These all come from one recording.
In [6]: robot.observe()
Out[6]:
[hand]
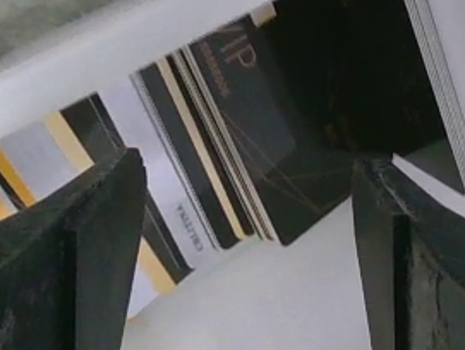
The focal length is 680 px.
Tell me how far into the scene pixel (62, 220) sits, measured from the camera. 0.105 meters.
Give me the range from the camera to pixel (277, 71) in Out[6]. 0.208 meters.
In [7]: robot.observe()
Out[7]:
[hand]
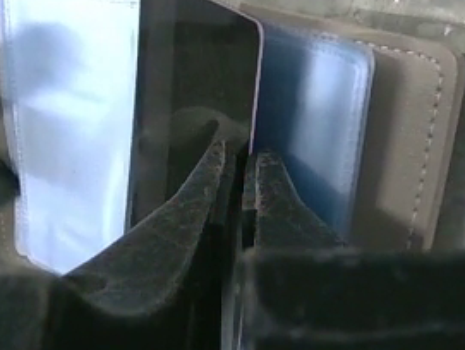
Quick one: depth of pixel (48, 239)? 0.229 meters.
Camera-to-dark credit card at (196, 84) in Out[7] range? 0.165 meters.
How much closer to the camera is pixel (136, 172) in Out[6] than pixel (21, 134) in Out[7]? 0.084 meters.
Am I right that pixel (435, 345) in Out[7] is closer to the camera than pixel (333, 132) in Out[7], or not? Yep.
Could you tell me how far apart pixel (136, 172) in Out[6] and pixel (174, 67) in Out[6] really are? 0.066 meters.
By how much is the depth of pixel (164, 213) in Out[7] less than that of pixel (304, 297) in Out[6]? 0.105 meters.
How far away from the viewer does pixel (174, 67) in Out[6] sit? 0.199 meters.
